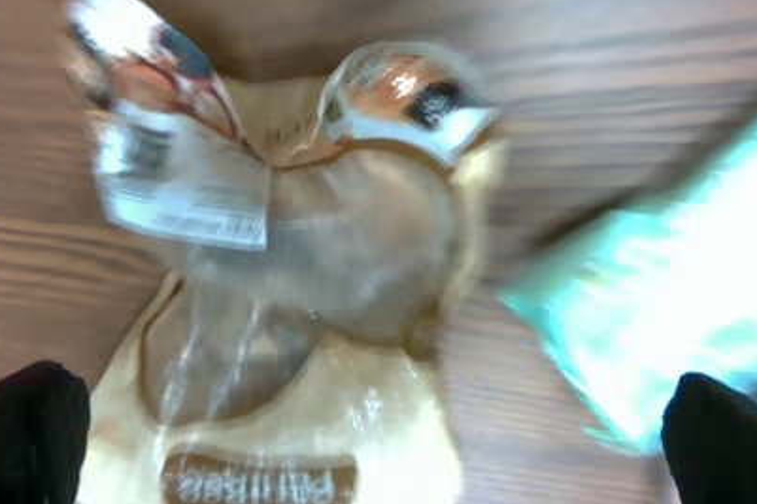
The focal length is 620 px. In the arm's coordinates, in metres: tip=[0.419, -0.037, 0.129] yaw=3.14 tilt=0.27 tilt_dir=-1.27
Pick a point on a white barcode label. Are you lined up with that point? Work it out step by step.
White barcode label: at (182, 180)
Spot straight below the gripper: (396, 218)
Gap right in the picture ≈ -0.060 m
Gap up in the picture ≈ 0.018 m
Picture right, in the arm's axes = (cos(yaw), sin(yaw)) = (cos(3.14), sin(3.14)) = (-1.000, 0.002)
Picture up, in the arm's axes = (-sin(yaw), cos(yaw)) = (-0.002, -1.000)
Move = gap right · picture right + gap up · picture up = -0.060 · (-1.000, 0.002) + 0.018 · (-0.002, -1.000) = (0.060, -0.018) m
Goal = tip + move = (0.419, -0.037) + (0.060, -0.018) = (0.479, -0.055) m
Length of the move = √(0.060² + (-0.018)²) = 0.063 m
Lined up (within 0.02 m)? 0.063 ≥ 0.02, so no
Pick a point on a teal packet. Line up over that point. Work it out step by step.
Teal packet: at (727, 282)
Spot straight below the gripper: (396, 218)
Gap right in the picture ≈ 0.108 m
Gap up in the picture ≈ -0.018 m
Picture right, in the arm's axes = (cos(yaw), sin(yaw)) = (cos(3.14), sin(3.14)) = (-1.000, 0.002)
Picture up, in the arm's axes = (-sin(yaw), cos(yaw)) = (-0.002, -1.000)
Move = gap right · picture right + gap up · picture up = 0.108 · (-1.000, 0.002) + (-0.018) · (-0.002, -1.000) = (-0.108, 0.018) m
Goal = tip + move = (0.419, -0.037) + (-0.108, 0.018) = (0.311, -0.019) m
Length of the move = √((-0.108)² + 0.018²) = 0.109 m
Lined up before moving (within 0.02 m)? 0.109 ≥ 0.02, so no
